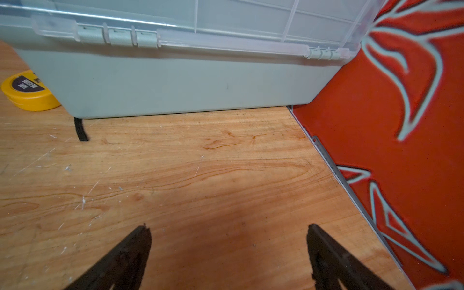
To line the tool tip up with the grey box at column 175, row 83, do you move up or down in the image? I'd say up.
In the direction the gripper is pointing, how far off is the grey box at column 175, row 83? Estimated 146 mm.
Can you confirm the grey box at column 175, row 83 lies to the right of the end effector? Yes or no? No.
